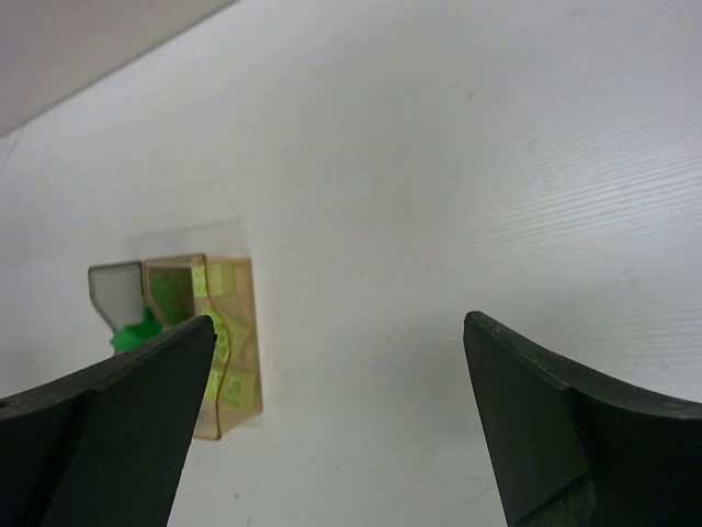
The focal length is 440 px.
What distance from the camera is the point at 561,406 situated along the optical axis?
79 mm

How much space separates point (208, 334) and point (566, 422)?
0.368ft

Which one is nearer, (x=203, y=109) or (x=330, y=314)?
(x=330, y=314)

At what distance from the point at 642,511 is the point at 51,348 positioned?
682 mm

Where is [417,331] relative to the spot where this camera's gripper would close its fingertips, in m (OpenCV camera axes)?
(0.057, 0.032, 0.200)

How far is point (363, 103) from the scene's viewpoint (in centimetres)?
36.3

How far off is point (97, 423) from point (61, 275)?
57.7 centimetres

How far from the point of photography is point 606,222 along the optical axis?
0.289 meters

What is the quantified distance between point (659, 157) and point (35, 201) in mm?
695

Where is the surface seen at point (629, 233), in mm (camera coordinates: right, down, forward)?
(182, -22, 283)

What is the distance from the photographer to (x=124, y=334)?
0.435 m

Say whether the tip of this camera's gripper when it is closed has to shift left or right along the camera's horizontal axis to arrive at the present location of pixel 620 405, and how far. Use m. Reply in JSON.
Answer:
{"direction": "right", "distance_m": 0.048}

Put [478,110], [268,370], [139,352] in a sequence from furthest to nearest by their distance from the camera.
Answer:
[268,370] → [478,110] → [139,352]

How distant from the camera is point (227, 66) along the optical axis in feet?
1.395

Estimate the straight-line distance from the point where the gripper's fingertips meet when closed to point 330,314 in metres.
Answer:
0.236

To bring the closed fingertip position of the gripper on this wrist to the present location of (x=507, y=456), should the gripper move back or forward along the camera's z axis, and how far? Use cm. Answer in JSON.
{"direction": "back", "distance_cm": 4.1}

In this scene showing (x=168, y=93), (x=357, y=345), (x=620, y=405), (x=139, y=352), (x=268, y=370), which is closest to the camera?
(x=620, y=405)

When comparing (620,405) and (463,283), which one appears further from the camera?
(463,283)

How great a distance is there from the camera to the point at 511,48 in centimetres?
31.1

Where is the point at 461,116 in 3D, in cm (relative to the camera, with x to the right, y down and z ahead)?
(8.2, -11.4, 32.8)

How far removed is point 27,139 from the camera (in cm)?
58.2

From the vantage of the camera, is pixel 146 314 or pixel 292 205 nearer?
pixel 292 205

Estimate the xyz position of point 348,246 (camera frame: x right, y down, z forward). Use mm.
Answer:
(-4, -17, 374)

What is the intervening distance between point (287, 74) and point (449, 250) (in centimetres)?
21.9

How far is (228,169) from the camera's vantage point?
42.8 cm

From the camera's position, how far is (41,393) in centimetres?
8.4

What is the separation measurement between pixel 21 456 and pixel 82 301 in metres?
0.558
